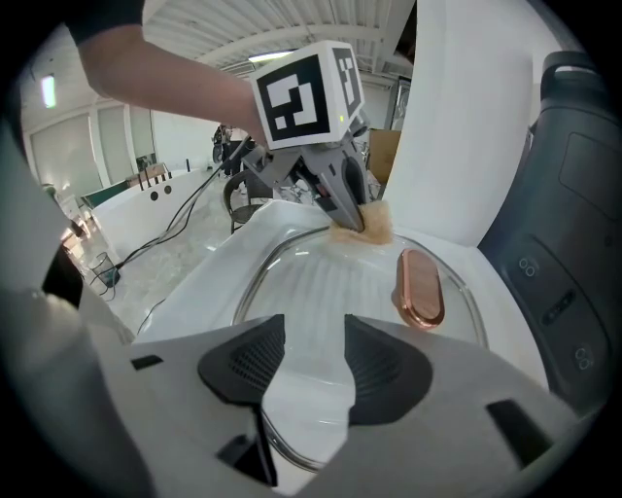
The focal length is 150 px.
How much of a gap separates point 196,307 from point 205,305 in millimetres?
10

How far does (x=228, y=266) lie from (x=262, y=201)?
134.4cm

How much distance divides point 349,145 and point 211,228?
190.6 cm

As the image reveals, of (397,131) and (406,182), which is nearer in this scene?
(406,182)

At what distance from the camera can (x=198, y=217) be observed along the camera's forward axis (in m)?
1.69

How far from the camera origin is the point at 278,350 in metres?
0.10

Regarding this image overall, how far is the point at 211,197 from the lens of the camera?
82.55 inches

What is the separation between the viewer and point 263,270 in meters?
0.18

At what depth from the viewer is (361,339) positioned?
8.1 cm

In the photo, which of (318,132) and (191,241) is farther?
(191,241)

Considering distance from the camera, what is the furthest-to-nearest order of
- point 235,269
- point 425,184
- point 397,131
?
point 397,131 → point 425,184 → point 235,269

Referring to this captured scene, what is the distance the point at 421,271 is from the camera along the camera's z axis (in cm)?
10.1

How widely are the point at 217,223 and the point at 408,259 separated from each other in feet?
6.63

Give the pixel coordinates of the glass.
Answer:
(311, 277)

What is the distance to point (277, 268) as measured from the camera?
19.6 centimetres

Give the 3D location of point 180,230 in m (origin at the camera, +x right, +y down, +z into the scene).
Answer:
(-1.716, -0.182, 1.468)

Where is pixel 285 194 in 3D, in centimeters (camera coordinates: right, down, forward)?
(-14.1, -23.9, 66.4)

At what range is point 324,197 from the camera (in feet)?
0.49
